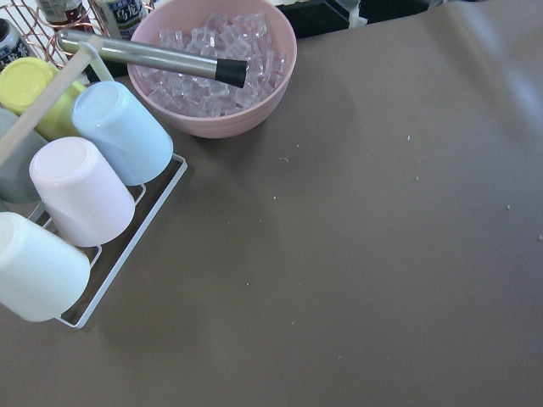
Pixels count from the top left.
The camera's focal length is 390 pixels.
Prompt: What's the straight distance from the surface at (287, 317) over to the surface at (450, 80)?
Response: 405 mm

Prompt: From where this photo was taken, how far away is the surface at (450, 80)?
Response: 562 mm

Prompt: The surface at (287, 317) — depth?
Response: 437 mm

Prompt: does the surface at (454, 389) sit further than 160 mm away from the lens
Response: yes

